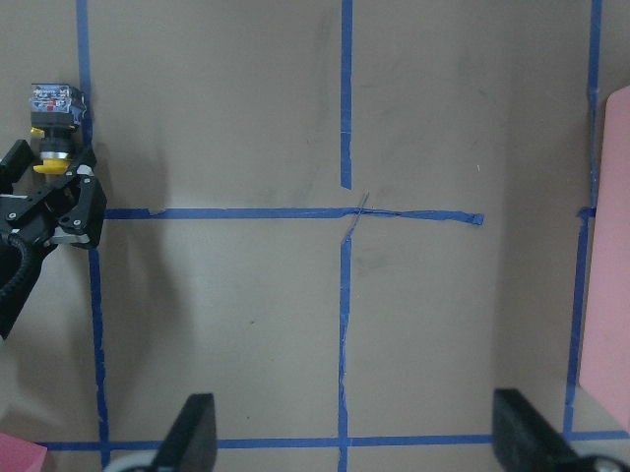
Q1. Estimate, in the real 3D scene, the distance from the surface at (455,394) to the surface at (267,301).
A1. Roughly 21.6 cm

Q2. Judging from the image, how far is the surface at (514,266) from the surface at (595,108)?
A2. Roughly 16.9 cm

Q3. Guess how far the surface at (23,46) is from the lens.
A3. Roughly 41.5 cm

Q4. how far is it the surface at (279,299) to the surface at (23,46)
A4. Roughly 33.2 cm

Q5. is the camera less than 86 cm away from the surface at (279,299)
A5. Yes

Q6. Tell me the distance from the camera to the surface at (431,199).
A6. Roughly 44.3 cm

